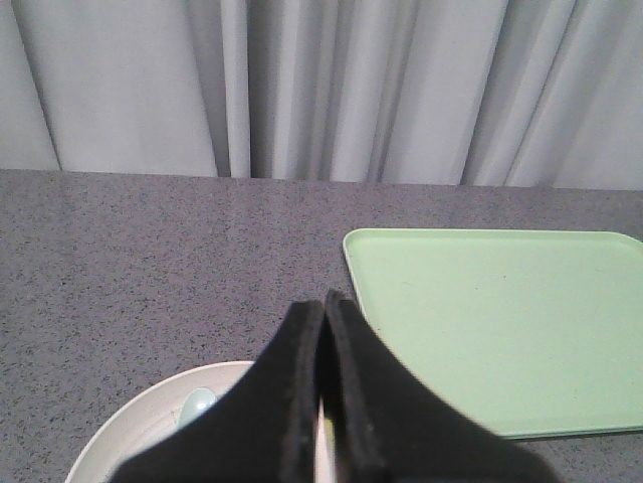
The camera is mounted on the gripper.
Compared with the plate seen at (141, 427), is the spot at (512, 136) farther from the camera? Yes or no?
yes
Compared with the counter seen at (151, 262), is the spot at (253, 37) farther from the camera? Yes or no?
yes
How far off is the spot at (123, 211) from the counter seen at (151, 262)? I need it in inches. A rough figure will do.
Roughly 4 in in a straight line.
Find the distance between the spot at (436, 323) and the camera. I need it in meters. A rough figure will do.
Estimated at 0.46 m.
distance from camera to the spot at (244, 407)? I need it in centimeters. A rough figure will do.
7 cm, roughly.
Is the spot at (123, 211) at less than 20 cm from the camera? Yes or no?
no
